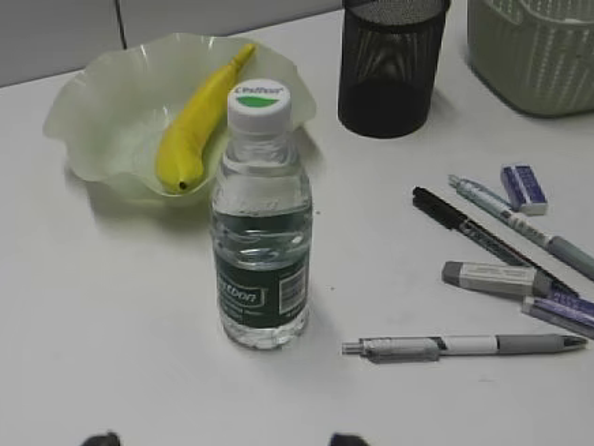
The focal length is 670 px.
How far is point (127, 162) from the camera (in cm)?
57.8
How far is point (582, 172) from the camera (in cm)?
51.7
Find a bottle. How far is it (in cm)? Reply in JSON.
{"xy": [263, 231], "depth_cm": 35.7}
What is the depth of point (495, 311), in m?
0.44
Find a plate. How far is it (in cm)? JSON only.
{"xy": [90, 116], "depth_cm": 57.2}
